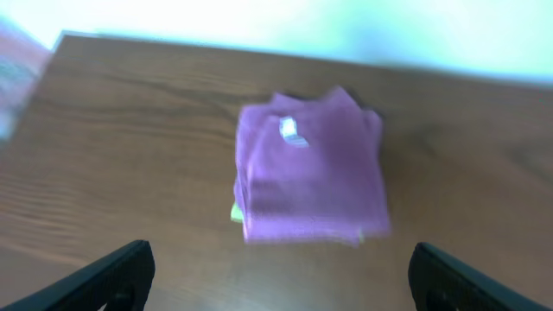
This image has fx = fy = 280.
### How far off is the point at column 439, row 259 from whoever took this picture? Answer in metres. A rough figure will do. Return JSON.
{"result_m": 0.08}

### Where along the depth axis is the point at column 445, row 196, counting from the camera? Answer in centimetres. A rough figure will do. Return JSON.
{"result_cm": 33}

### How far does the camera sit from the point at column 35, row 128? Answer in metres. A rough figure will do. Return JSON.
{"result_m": 0.43}

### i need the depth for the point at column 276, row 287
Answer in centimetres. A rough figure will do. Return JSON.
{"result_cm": 32}

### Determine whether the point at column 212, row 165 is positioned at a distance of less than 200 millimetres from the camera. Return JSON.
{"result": false}

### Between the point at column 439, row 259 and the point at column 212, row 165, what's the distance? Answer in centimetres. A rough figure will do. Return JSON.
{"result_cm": 32}

